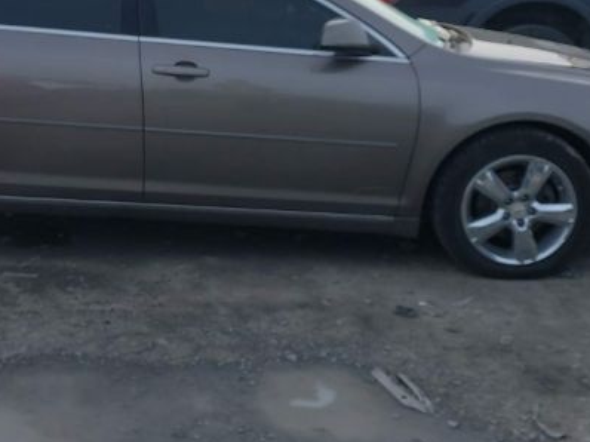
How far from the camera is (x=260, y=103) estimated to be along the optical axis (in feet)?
16.0

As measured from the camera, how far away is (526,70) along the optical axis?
5.14 metres

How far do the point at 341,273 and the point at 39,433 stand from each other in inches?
79.4

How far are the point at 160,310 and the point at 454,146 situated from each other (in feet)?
5.17

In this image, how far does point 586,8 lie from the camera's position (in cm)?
785

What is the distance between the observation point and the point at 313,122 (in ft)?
16.2

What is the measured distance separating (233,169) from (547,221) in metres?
1.50

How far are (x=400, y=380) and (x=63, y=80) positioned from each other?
2.08 metres

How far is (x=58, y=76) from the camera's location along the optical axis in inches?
191

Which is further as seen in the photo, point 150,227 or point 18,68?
point 150,227

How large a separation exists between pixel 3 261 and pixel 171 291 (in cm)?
90

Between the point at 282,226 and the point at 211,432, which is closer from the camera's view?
the point at 211,432

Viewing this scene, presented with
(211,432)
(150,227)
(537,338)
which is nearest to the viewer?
(211,432)

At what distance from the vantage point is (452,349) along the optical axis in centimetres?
438

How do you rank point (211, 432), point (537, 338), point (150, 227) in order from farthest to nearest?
point (150, 227) > point (537, 338) > point (211, 432)

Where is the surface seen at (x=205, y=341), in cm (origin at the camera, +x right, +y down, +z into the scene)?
(-36, 48, 429)

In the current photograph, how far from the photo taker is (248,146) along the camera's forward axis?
4.94m

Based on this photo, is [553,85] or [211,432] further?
[553,85]

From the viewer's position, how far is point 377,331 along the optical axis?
450cm

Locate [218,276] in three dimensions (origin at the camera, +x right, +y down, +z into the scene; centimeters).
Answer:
(-36, 26, 503)

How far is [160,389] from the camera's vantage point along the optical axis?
12.7ft

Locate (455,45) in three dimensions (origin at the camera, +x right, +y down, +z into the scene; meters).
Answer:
(0.81, -0.89, 5.42)

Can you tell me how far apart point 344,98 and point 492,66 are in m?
0.75
